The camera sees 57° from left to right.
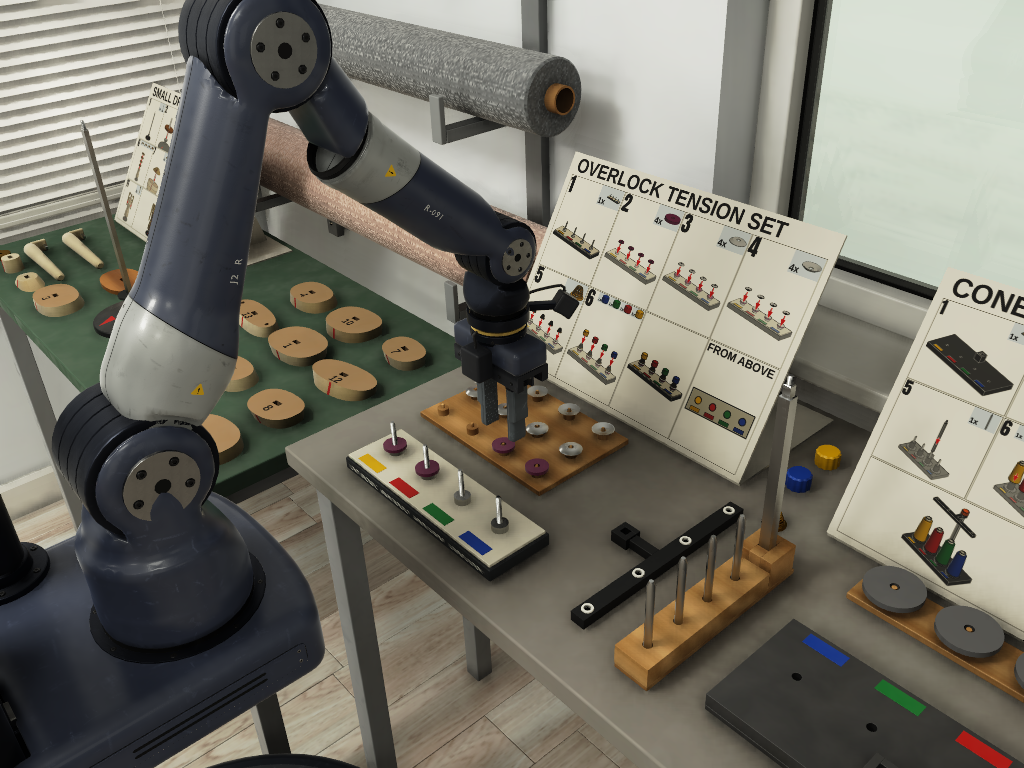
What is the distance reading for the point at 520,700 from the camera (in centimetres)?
179.8

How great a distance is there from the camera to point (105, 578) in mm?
811

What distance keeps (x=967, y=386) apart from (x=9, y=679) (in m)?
0.934

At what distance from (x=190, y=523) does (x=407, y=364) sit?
651mm

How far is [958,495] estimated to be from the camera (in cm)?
92.0

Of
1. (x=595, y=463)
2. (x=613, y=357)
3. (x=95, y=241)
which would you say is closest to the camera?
(x=595, y=463)

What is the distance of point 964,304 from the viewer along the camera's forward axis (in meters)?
0.935

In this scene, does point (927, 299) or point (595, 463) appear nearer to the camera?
point (595, 463)

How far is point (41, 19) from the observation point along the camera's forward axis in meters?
1.912

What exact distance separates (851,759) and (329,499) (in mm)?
640

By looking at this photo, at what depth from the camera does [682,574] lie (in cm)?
83.8

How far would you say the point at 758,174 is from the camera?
4.399 ft

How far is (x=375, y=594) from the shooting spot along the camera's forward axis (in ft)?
6.735

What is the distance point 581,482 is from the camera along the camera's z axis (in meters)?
1.101

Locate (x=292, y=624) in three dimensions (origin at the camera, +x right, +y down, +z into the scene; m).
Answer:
(-0.206, 0.226, 0.886)

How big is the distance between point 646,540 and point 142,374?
1.766 ft

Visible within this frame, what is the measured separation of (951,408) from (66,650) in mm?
873

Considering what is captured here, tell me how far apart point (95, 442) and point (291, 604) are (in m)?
0.249

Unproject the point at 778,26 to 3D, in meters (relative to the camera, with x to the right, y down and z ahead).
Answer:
(0.348, -0.467, 1.230)

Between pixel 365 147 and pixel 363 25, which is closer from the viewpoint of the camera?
pixel 365 147

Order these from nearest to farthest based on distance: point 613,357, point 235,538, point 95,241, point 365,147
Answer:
point 365,147 < point 235,538 < point 613,357 < point 95,241

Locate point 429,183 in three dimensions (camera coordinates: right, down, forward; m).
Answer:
(-0.076, -0.186, 0.872)

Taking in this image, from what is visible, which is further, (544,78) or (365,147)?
(544,78)
